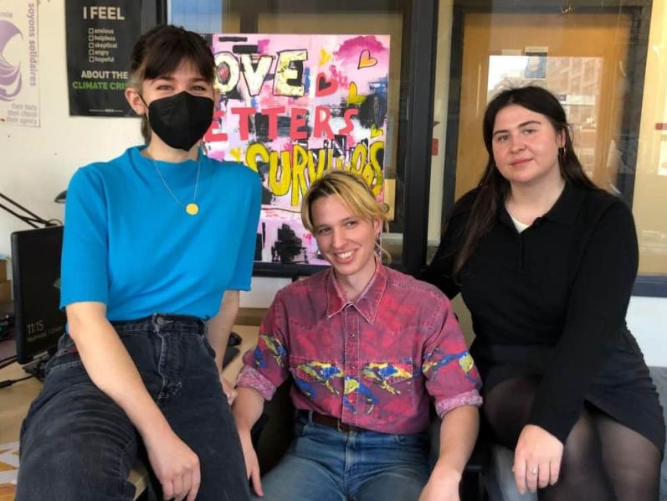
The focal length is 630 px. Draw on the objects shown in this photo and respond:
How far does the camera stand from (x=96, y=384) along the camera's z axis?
1.12 metres

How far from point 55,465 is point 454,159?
2003 millimetres

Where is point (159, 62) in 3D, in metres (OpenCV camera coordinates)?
(-0.35, -0.37, 1.29)

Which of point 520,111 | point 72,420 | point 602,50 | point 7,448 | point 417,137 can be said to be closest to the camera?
point 72,420

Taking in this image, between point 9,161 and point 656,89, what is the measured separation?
2546 millimetres

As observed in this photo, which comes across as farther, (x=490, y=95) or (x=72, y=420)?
(x=490, y=95)

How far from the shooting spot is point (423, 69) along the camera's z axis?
7.10ft

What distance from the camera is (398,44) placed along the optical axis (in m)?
2.25

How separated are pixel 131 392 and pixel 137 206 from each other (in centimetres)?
37

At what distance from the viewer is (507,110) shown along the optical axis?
5.30ft

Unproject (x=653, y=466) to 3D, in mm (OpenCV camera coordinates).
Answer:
(731, 493, 1408)

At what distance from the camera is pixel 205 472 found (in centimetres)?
116

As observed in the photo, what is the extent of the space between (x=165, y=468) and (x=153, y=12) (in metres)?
1.66

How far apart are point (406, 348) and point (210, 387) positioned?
0.49 meters

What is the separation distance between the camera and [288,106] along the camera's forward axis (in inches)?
89.2

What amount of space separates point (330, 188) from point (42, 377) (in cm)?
88

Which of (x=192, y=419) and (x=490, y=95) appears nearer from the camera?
(x=192, y=419)

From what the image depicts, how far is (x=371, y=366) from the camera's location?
153 centimetres

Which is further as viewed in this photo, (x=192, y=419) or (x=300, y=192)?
(x=300, y=192)

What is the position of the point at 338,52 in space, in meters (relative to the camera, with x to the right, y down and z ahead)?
(0.02, -0.69, 2.23)

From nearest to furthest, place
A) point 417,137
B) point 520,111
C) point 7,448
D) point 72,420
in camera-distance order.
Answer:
point 72,420, point 7,448, point 520,111, point 417,137

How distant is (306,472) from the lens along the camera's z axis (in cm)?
149

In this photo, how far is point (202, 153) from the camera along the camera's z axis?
4.80 feet
